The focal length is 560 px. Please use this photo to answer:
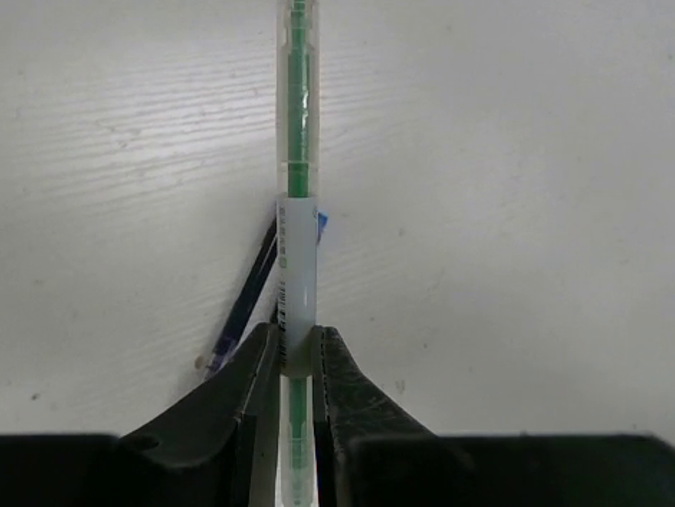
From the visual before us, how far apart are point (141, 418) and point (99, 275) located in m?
0.067

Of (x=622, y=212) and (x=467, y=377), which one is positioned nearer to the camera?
(x=467, y=377)

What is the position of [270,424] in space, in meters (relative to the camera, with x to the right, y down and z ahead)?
(-0.013, 0.033, 0.106)

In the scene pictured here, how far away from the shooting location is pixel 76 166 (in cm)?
24.7

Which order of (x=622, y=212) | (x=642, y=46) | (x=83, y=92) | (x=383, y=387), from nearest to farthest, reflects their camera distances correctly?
(x=83, y=92) < (x=383, y=387) < (x=622, y=212) < (x=642, y=46)

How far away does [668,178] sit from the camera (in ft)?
1.329

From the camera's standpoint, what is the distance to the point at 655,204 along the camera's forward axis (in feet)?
1.301

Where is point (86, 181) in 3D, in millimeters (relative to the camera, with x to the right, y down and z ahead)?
(-113, -32, 248)

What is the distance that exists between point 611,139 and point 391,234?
0.186 metres

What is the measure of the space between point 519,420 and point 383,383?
9.4 centimetres

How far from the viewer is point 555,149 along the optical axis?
1.195 ft

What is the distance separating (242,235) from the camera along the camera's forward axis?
0.275 m

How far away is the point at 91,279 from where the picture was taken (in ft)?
0.800

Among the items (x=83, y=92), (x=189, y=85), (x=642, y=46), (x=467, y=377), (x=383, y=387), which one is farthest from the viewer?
(x=642, y=46)

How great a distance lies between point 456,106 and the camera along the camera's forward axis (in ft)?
1.104

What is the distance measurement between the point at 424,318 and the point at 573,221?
129 millimetres

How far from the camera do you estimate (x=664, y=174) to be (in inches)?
15.89

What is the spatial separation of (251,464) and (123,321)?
0.617ft

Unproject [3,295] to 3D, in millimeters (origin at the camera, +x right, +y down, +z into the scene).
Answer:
(-141, 18, 229)

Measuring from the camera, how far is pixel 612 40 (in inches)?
15.66

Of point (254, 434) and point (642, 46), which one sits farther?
point (642, 46)

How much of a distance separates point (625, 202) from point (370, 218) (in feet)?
0.639

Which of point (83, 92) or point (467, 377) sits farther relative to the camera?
point (467, 377)
